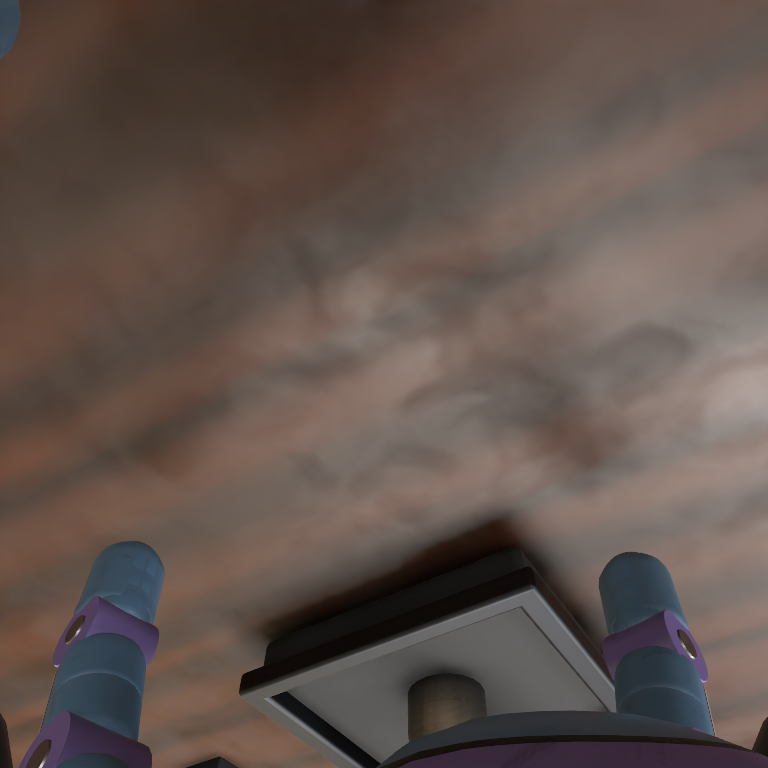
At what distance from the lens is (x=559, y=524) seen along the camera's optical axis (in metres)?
0.25

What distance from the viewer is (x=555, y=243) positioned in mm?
188

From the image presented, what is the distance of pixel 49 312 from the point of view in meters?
0.20

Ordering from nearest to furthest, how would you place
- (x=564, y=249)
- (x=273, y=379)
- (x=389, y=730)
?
(x=564, y=249) < (x=273, y=379) < (x=389, y=730)

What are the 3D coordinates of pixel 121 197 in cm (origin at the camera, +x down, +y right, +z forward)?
(-4.9, -6.9, 18.3)

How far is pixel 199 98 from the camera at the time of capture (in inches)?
6.61

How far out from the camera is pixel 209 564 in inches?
10.60

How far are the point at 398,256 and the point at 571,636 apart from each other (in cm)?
15.2

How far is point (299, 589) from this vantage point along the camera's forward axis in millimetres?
277

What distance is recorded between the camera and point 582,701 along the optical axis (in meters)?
0.29

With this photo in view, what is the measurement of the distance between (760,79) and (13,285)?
7.94 inches

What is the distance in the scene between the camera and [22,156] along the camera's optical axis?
0.18 meters

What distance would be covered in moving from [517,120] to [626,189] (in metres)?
0.03

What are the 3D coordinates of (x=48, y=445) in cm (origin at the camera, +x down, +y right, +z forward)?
(2.1, -11.3, 23.4)

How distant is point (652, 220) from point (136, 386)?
159mm

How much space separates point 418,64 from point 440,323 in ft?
0.23

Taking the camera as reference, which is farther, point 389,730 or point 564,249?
point 389,730

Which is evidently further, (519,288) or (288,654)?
(288,654)

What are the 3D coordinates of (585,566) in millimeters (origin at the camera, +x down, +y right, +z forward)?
(70, 77, 266)

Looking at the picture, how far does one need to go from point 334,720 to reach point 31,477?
163mm

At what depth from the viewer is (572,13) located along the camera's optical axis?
0.511ft

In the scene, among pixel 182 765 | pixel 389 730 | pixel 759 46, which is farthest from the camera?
pixel 182 765

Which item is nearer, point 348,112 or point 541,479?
point 348,112
